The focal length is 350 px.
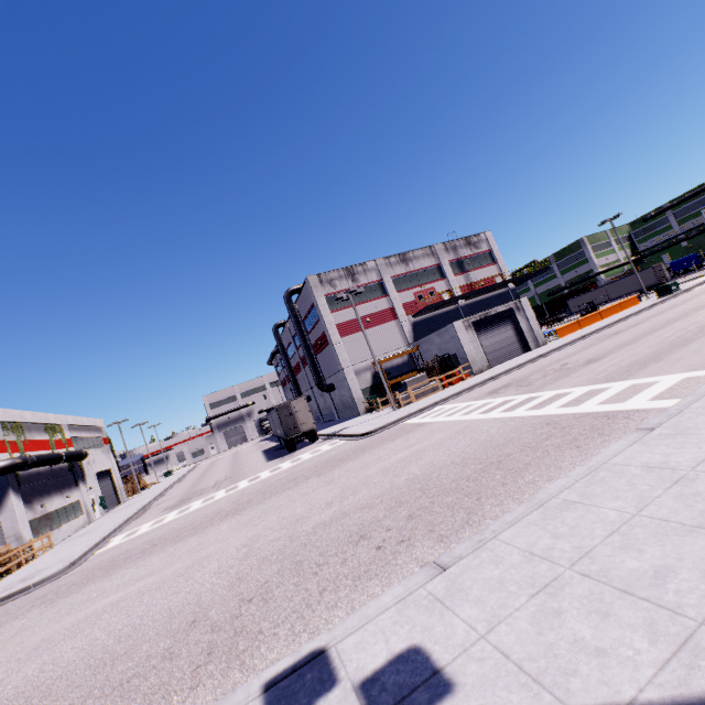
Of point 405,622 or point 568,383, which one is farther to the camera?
point 568,383

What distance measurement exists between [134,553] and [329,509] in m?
9.98

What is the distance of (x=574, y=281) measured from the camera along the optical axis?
78.8m

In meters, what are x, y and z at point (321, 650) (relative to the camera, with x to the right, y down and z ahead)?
(-0.38, 3.57, 4.22)

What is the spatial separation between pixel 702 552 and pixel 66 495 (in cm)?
4190

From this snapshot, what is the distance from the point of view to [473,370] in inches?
1169

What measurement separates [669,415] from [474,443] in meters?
5.23

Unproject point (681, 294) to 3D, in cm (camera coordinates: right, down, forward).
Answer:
(3061, -538, 3281)

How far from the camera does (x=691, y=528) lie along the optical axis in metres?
3.91

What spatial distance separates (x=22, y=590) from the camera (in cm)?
1505

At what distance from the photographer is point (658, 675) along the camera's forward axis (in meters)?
2.61

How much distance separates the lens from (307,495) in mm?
13016

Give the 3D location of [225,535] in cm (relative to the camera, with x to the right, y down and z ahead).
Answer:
(-429, 619, 1190)

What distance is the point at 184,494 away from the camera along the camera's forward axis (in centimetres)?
2900

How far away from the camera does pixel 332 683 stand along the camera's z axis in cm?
371

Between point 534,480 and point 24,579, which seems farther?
point 24,579

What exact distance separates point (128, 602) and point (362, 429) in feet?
52.1

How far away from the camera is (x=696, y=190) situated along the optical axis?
68.2 m

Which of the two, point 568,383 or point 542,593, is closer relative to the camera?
point 542,593

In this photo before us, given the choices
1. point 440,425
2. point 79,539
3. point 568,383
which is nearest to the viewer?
point 568,383

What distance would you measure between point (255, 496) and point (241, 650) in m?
11.9

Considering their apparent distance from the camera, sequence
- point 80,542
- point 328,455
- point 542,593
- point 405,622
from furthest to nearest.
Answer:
point 80,542, point 328,455, point 405,622, point 542,593

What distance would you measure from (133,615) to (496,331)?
102 feet
